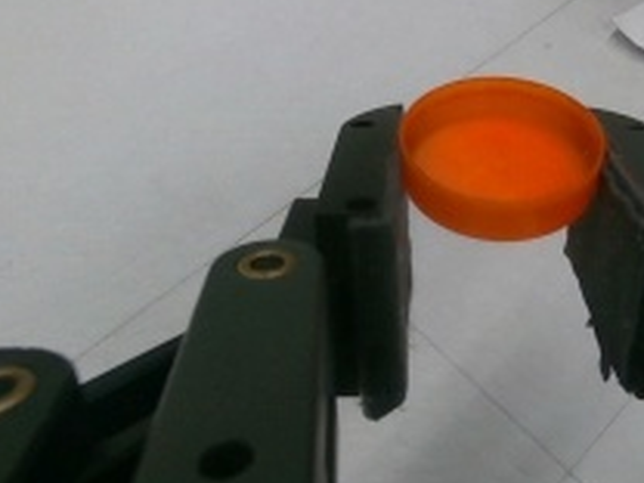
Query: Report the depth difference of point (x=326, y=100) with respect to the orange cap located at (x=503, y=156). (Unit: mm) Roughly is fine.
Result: Roughly 99 mm.
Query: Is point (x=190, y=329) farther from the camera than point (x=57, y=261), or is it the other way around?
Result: Point (x=57, y=261).
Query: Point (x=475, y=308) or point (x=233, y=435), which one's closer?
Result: Point (x=233, y=435).
